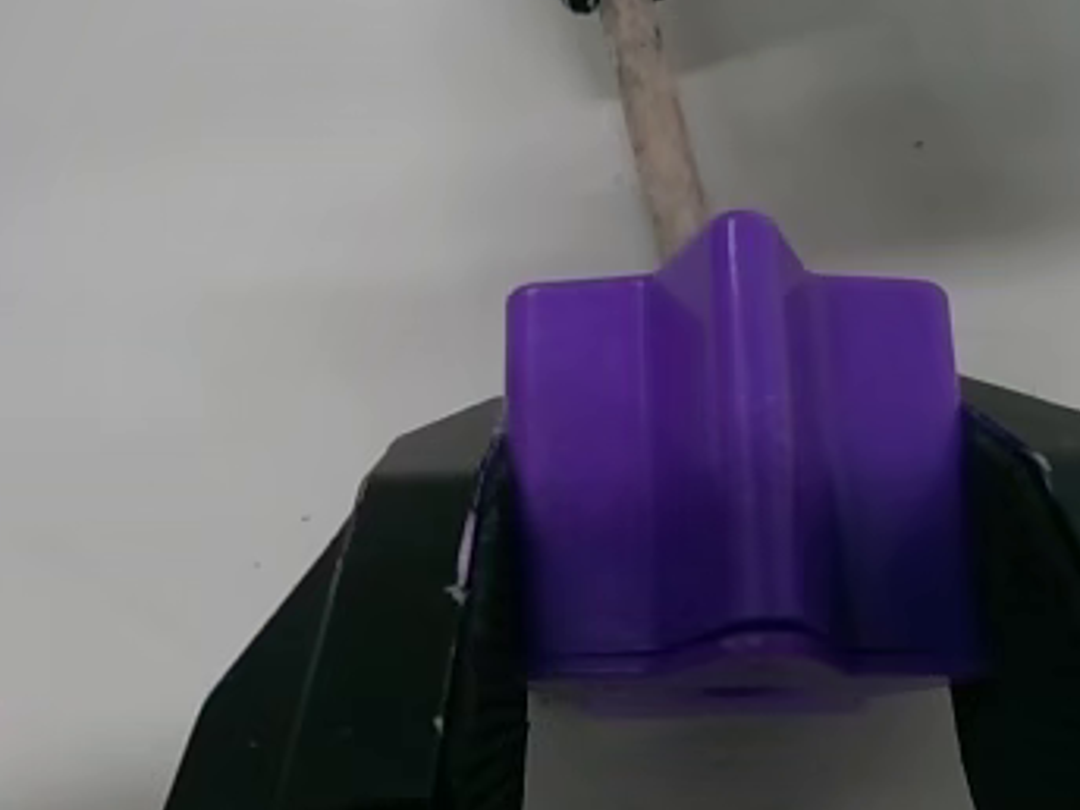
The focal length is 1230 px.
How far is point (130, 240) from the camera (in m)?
0.115
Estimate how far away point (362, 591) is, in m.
0.068
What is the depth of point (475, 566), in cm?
7.1
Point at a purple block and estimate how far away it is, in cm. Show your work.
Position in the image: (733, 422)
Edge pixels: (515, 479), (963, 447)
Size in pixels = sqrt((963 - 515)^2 + (479 - 447)^2) = 449 px
Physical size ≈ 3.0 cm
Depth = focal length * physical size / size in pixels = 1230 * 3.0 / 449 = 8.2 cm
